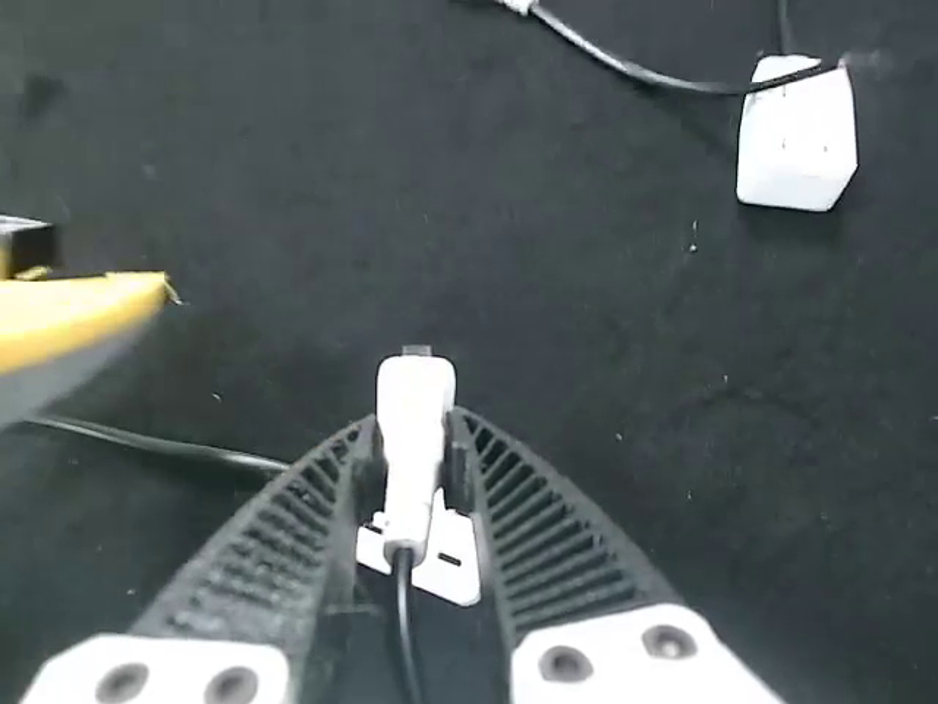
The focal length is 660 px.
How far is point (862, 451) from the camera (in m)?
0.188
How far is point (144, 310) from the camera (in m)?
0.155
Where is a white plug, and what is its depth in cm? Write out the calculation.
Position in the image: (796, 128)
Edges: (797, 82), (797, 209)
Size in pixels = 209 - 82 = 127 px
Physical size ≈ 4.0 cm
Depth = focal length * physical size / size in pixels = 660 * 4.0 / 127 = 20.8 cm
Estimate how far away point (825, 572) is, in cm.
17.7
